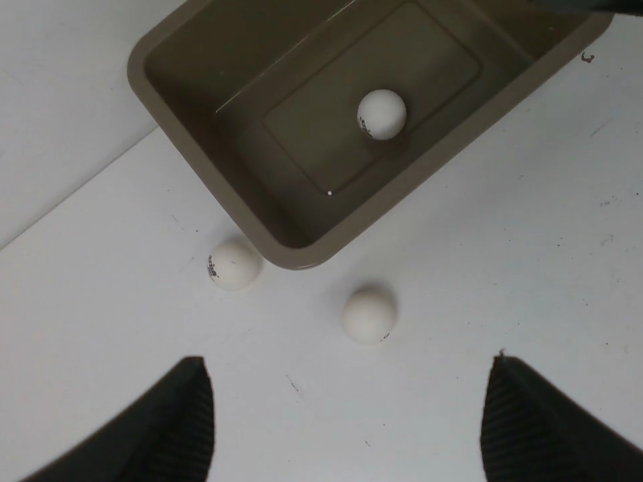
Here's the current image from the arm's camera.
Q: From this vantage point, how far off is the corner ball located at (234, 265) in millimetres? Answer in a sentence.
A: The corner ball located at (234, 265) lies at roughly 460 millimeters from the camera.
Q: For this image, determine the depth of the spot at (43, 247). (Unit: millimetres) Answer in a sentence.
A: Looking through the camera, the spot at (43, 247) is about 533 millimeters away.
Q: Check whether the distance from the camera to the spot at (320, 367) exceeds 200 millimeters. Answer yes or no.
A: yes
Q: Determine whether the spot at (408, 266) is positioned farther from the camera than the spot at (544, 397). Answer yes or no.
A: yes
